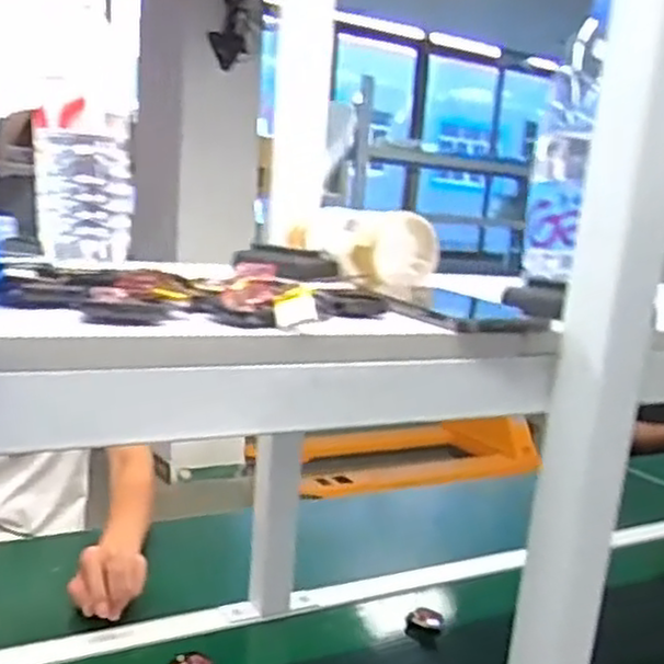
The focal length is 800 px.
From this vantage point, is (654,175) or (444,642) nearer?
(654,175)

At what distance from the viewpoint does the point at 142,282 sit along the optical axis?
467mm

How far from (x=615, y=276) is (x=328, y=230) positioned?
320mm

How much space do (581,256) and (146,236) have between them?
241.3 cm

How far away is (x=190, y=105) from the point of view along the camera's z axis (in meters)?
2.639

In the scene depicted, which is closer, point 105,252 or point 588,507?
point 588,507

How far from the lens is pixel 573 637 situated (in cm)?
52.4

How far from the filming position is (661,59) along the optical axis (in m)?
0.466

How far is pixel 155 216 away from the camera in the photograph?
2.740 m

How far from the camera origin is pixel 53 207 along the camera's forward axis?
2.138 feet

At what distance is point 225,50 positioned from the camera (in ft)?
8.573

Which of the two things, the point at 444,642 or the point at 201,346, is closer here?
the point at 201,346

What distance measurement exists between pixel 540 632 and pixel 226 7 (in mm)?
2421

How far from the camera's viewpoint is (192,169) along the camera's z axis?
2.652 metres

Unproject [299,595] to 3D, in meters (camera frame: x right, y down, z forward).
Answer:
(-0.041, 0.330, 0.964)

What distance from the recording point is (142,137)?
2.809 meters

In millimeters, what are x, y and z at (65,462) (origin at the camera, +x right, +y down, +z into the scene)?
(-424, 209, 1247)

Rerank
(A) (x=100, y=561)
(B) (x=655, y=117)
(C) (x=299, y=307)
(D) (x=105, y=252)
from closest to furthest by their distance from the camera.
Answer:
(C) (x=299, y=307) < (B) (x=655, y=117) < (D) (x=105, y=252) < (A) (x=100, y=561)

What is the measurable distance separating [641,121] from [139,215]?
99.21 inches

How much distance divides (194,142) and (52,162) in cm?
205.9

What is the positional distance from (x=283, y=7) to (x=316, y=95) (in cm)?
9.0

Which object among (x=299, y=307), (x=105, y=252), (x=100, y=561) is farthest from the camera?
(x=100, y=561)

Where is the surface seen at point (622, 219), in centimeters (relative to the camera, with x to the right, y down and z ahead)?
(17.3, -6.5, 48.3)
